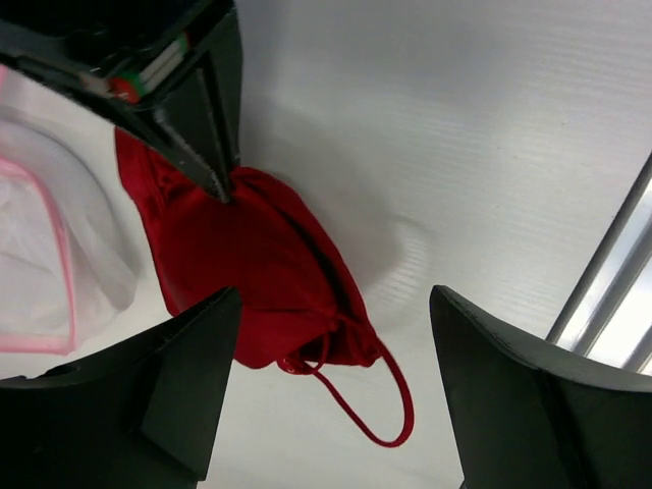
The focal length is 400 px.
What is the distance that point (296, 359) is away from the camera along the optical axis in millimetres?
232

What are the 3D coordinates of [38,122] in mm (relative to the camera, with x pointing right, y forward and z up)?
(-200, 269, 84)

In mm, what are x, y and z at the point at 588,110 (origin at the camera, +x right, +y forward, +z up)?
(120, 183, 63)

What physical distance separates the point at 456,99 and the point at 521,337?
140 mm

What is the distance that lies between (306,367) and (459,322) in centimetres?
14.8

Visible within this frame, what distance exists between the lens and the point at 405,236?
0.768 ft

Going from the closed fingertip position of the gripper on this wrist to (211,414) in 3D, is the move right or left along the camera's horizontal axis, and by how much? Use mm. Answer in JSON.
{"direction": "left", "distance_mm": 36}

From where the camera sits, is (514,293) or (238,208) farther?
(514,293)

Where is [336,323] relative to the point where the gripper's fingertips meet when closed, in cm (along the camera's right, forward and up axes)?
(0.2, 5.8, -2.1)

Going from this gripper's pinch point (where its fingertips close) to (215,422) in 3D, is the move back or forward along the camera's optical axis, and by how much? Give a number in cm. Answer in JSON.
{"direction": "back", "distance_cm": 3.2}

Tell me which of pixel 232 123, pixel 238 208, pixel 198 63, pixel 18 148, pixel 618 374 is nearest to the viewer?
pixel 618 374

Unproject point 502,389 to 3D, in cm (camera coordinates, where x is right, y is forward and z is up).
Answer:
(3.6, 8.4, -3.1)

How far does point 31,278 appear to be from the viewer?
30.2 cm

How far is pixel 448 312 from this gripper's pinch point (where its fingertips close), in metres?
0.044

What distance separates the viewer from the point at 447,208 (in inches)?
8.67

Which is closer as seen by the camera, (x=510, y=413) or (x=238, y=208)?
(x=510, y=413)

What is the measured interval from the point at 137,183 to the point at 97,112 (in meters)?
0.053

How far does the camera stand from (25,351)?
12.27 inches

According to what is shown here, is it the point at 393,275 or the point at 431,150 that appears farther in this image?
the point at 393,275

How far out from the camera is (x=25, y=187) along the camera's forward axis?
0.804 ft

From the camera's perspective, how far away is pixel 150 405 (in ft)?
0.258

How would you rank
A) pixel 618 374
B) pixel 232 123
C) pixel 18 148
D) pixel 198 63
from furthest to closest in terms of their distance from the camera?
pixel 18 148
pixel 232 123
pixel 198 63
pixel 618 374

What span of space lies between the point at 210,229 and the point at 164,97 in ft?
0.270

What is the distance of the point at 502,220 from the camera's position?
215 millimetres

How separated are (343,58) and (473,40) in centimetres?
6.2

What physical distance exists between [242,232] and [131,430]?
5.22 inches

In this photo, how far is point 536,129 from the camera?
192mm
